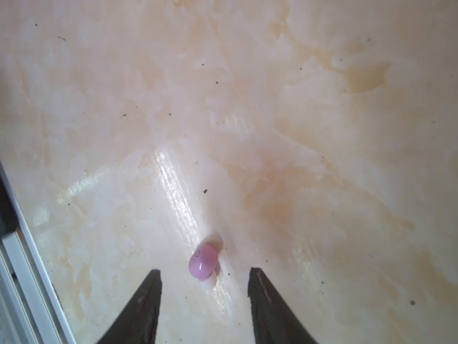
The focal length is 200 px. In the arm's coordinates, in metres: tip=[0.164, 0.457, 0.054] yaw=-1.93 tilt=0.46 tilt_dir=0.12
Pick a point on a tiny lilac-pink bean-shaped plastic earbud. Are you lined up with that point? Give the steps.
Tiny lilac-pink bean-shaped plastic earbud: at (203, 265)
Spot straight below the gripper: (216, 248)
Offset right in the picture ≈ -0.007 m
Offset up in the picture ≈ -0.007 m
Picture right, in the arm's axes = (cos(yaw), sin(yaw)) = (cos(-1.93), sin(-1.93)) = (-0.352, -0.936)
Picture up, in the arm's axes = (-sin(yaw), cos(yaw)) = (0.936, -0.352)
Move = offset right × picture right + offset up × picture up = -0.007 × (-0.352, -0.936) + (-0.007) × (0.936, -0.352) = (-0.004, 0.009) m
Target = tip + move = (0.164, 0.457) + (-0.004, 0.009) = (0.160, 0.466) m
Distance to move = √((-0.004)² + 0.009²) = 0.010 m
Lined up (within 0.02 m)? 0.010 < 0.02, so yes
